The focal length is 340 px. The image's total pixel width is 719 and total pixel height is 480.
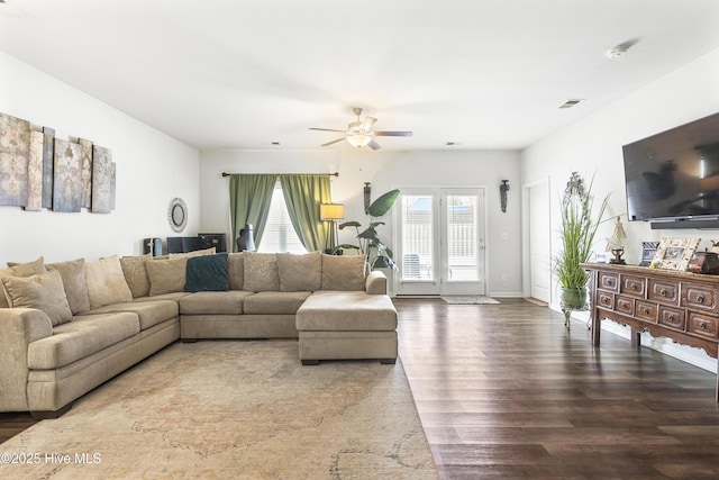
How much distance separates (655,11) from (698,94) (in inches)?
48.4

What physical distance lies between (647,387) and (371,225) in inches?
164

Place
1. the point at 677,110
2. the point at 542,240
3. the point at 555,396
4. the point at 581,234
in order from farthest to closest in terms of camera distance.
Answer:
the point at 542,240 → the point at 581,234 → the point at 677,110 → the point at 555,396

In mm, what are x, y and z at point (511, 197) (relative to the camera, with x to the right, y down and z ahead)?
(2838, -796, 6383)

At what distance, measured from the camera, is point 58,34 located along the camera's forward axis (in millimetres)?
2625

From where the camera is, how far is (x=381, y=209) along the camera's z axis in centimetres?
593

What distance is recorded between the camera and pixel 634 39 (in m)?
2.72

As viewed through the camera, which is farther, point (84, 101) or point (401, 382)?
point (84, 101)

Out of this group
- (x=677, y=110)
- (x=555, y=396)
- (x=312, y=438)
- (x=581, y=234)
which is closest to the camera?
(x=312, y=438)

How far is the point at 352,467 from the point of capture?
1723 millimetres

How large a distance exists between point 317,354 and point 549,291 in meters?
4.19

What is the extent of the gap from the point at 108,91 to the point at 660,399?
224 inches

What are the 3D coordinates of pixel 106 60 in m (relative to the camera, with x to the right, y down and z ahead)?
(-2.24, -1.59, 3.03)

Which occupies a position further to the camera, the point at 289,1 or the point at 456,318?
the point at 456,318

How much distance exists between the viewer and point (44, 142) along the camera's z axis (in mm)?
3188

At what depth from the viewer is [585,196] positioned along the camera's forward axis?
453 cm

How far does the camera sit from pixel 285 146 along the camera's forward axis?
602cm

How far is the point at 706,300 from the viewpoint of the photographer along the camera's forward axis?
2.45 m

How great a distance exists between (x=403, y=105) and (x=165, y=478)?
395 centimetres

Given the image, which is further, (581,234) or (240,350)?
(581,234)

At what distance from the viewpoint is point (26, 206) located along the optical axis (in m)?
3.01

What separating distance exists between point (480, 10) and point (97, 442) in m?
3.58

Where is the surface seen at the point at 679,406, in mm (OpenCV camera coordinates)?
(2164, 1126, 2318)
